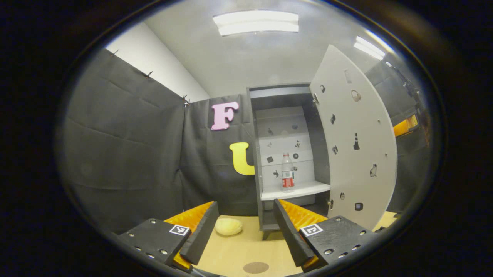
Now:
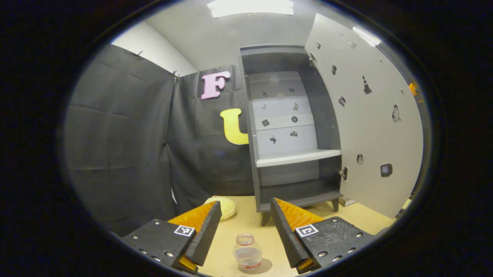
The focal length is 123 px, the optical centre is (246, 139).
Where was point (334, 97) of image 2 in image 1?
[329, 144]
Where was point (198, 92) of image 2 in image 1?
[208, 122]
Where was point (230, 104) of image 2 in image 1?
[238, 137]
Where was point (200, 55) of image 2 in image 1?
[208, 76]
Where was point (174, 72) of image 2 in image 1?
[184, 96]
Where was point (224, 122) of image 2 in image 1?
[233, 154]
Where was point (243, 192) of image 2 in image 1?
[248, 213]
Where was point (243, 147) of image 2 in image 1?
[250, 177]
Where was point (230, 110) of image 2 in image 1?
[238, 144]
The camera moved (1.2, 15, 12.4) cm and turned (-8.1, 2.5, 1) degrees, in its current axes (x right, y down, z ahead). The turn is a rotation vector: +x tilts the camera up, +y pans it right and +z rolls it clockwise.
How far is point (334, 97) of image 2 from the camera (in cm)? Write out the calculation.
In image 1: (329, 144)
Lens distortion: too large to triangulate
Depth by eye ≈ 40.4 cm
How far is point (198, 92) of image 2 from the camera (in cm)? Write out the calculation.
In image 1: (208, 122)
Lens distortion: too large to triangulate
Depth by eye ≈ 103.2 cm
